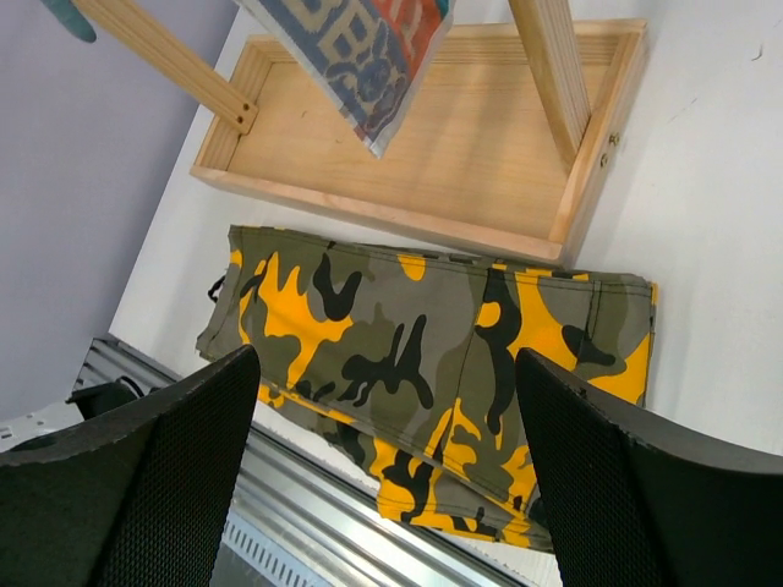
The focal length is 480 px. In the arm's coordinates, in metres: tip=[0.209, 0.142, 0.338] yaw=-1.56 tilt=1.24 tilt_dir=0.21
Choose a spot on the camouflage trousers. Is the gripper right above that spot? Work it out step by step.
Camouflage trousers: pixel (387, 345)
Where the gripper would land: (577, 413)
Offset right in the image ≈ -0.182 m
Offset up in the image ≈ 0.075 m
Image right, in the arm's axes = (cos(yaw), sin(yaw)) = (cos(-1.56), sin(-1.56)) = (0.011, -1.000)
Image up, in the arm's axes = (-sin(yaw), cos(yaw)) = (1.000, 0.011)
Move = offset right * image right + offset up * image up = -0.182 * (0.011, -1.000) + 0.075 * (1.000, 0.011) = (0.073, 0.183) m
Target = tip + move = (0.209, 0.142) + (0.073, 0.183) = (0.282, 0.325) m
Length of the move = sqrt(0.073^2 + 0.183^2) = 0.197 m
Lined up (within 0.02 m)? 0.197 >= 0.02, so no
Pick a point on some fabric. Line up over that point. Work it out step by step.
Fabric: pixel (365, 49)
Where the gripper would land: (577, 413)
Offset right in the image ≈ -0.070 m
Offset up in the image ≈ 0.228 m
Image right, in the arm's axes = (cos(yaw), sin(yaw)) = (cos(-1.56), sin(-1.56)) = (0.011, -1.000)
Image up, in the arm's axes = (-sin(yaw), cos(yaw)) = (1.000, 0.011)
Move = offset right * image right + offset up * image up = -0.070 * (0.011, -1.000) + 0.228 * (1.000, 0.011) = (0.227, 0.073) m
Target = tip + move = (0.209, 0.142) + (0.227, 0.073) = (0.436, 0.215) m
Length of the move = sqrt(0.227^2 + 0.073^2) = 0.238 m
Lined up to begin with (within 0.02 m)? 0.238 >= 0.02, so no
